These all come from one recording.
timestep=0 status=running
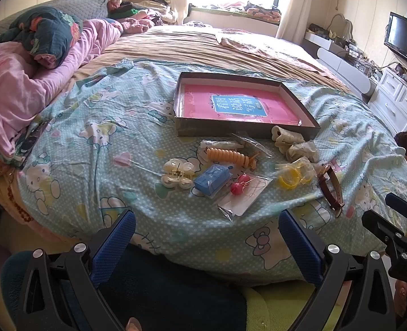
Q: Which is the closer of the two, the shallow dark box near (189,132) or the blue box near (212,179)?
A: the blue box
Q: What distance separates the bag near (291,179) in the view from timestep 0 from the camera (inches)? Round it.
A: ~10 inches
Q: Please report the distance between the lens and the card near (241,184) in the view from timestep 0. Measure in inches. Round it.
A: ~9 inches
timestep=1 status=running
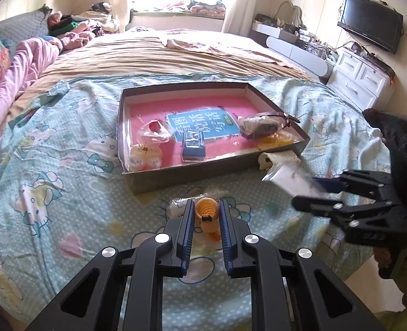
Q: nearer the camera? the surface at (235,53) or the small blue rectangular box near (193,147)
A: the small blue rectangular box near (193,147)
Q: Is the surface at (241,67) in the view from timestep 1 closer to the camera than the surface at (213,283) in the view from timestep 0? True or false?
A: false
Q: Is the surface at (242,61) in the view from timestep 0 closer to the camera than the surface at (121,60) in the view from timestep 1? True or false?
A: false
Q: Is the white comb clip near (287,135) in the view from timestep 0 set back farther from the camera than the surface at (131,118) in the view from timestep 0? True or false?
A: false
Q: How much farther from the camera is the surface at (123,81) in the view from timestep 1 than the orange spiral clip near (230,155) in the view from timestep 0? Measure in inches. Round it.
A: 6 inches
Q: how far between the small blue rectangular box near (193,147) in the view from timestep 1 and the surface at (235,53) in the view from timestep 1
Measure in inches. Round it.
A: ~30 inches
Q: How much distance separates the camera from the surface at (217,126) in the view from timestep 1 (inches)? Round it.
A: ~12 inches
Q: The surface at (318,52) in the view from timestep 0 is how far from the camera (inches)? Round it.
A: ~66 inches
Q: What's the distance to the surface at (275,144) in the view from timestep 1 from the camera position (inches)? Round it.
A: ~11 inches
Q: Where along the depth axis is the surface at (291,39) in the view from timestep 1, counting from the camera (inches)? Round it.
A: ~64 inches
